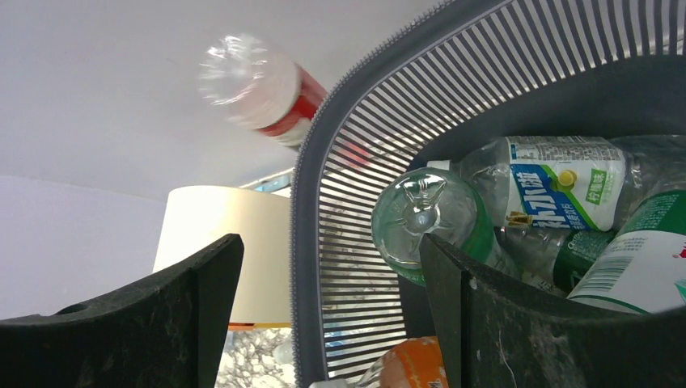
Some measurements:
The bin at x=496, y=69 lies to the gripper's right.
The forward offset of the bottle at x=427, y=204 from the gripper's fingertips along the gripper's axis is 4.1cm.
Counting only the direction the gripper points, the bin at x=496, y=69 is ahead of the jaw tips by 11.5cm.
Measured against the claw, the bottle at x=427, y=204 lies right.
